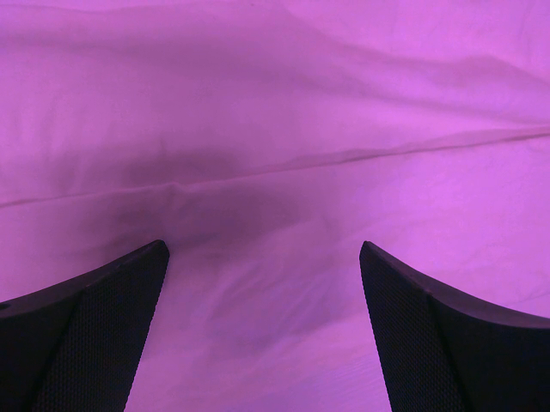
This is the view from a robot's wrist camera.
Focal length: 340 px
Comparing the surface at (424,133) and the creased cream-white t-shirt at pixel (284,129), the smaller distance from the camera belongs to the creased cream-white t-shirt at pixel (284,129).
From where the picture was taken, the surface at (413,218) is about 7.6 inches away.
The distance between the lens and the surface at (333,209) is 6.9 inches.
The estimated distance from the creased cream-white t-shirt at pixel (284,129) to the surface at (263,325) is 3.9 inches.
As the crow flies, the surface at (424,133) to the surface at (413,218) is 1.9 inches.
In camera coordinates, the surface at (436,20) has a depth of 6.8 inches.
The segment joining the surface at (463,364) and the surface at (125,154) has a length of 5.2 inches.
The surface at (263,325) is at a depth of 6.8 inches.
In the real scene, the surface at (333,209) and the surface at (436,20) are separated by 4.4 inches, point to point.
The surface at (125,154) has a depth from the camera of 5.4 inches.
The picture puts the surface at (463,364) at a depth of 2.6 inches.
